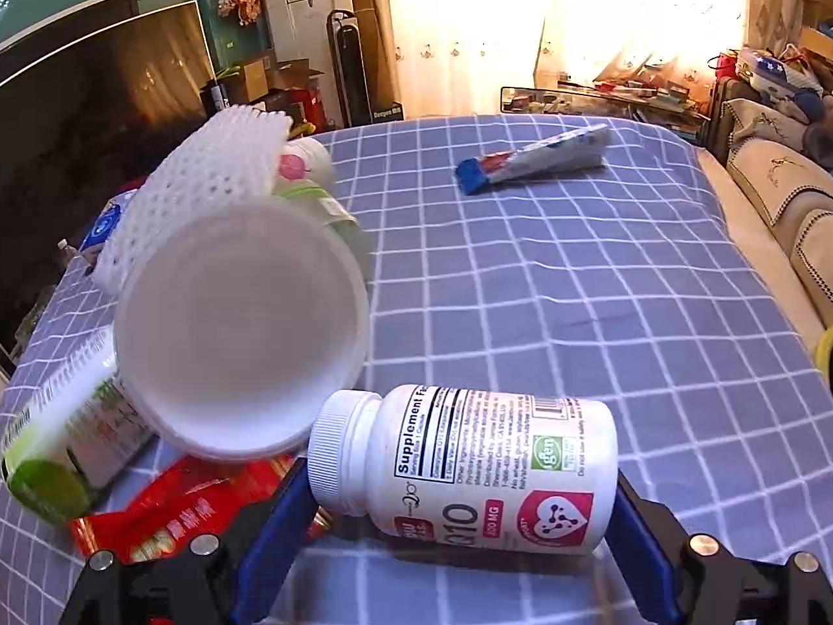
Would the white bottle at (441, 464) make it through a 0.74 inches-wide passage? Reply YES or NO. NO.
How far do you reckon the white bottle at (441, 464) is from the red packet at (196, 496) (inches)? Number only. 4.2
